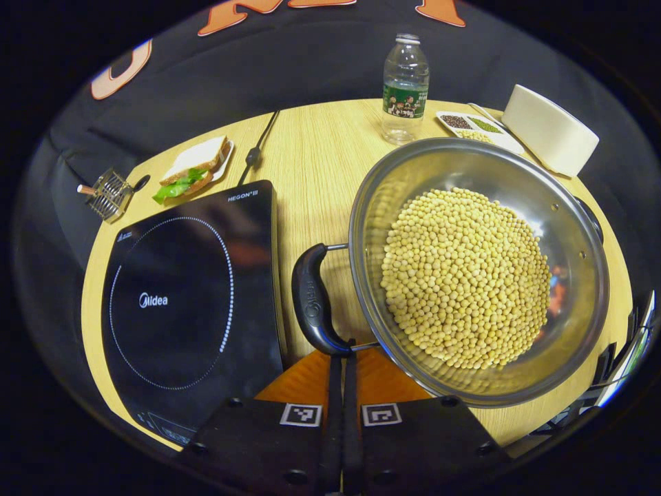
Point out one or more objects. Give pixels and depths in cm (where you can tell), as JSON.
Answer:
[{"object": "pot", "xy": [478, 269], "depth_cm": 12.0}, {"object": "cooktop", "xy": [190, 303]}]

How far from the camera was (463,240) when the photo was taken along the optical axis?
0.128 metres

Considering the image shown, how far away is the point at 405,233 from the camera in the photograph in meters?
0.136

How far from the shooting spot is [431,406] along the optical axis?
4.9 centimetres

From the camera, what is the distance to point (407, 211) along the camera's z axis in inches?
5.56

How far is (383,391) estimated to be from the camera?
0.233 feet

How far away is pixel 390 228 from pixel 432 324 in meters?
0.074

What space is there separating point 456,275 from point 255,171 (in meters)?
0.206

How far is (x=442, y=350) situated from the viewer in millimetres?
104

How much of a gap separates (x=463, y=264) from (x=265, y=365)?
5.21 inches

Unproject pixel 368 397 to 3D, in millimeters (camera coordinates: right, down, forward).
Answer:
(14, 67, 67)

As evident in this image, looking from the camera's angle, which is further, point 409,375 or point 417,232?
point 417,232

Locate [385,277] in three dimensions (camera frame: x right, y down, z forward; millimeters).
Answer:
(34, 21, 129)

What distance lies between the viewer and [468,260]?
12.3 centimetres

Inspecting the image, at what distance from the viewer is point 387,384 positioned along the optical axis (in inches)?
2.99

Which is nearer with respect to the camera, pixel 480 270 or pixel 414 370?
pixel 414 370

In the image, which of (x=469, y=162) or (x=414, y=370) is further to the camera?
(x=469, y=162)

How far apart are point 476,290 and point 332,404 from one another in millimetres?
113
